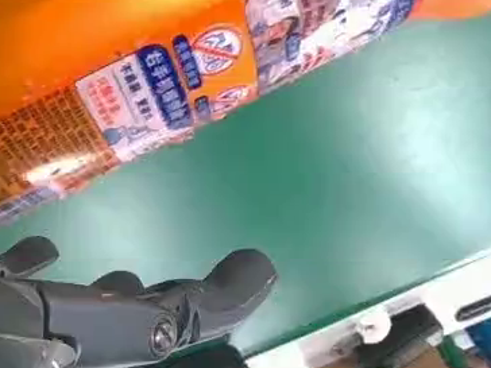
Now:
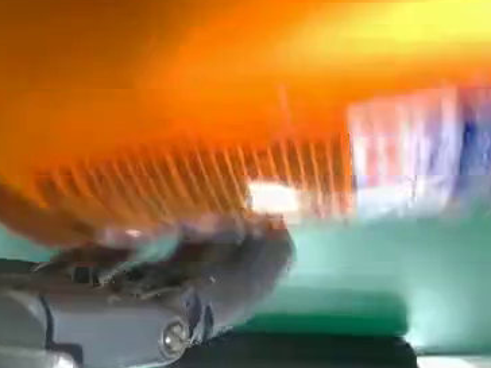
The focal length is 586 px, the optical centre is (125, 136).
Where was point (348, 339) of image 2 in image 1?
[184, 357]
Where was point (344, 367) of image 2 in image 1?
out of view
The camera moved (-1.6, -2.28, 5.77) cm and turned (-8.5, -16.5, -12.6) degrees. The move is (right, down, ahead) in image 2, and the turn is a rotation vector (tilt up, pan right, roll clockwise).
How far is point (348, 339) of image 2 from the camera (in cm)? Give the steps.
Same point in image 1: (184, 357)
Lens distortion: small
Without the rotation = (184, 357) rotated by (8.5, 16.5, 12.6) degrees = (314, 299)
Disparity in y = 299 − 339 = -40 px
Pixels from centre = 299 − 136 = 163 px
Depth = (focal length × move down − pixels from centre × move ahead) / disparity = (586 × (-2.28) − 163 × 5.77) / (-40) = (-1336.08 − 940.51) / (-40) = -2276.59 / (-40) = 56.9 cm
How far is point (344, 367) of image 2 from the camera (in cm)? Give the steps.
Same point in image 1: out of view, so can't triangulate
Estimated depth ≈ 55.1 cm
